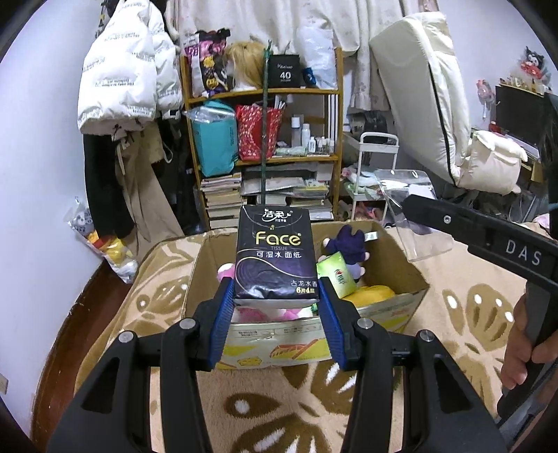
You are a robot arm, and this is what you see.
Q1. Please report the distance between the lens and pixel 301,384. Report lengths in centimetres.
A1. 19.9 cm

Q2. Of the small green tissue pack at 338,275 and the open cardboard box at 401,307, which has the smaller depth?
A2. the open cardboard box

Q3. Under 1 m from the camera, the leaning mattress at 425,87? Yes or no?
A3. yes

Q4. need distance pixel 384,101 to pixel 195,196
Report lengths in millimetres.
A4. 1127 mm

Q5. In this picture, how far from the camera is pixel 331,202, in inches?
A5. 44.1 in

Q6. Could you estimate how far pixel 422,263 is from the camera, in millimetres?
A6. 355 mm

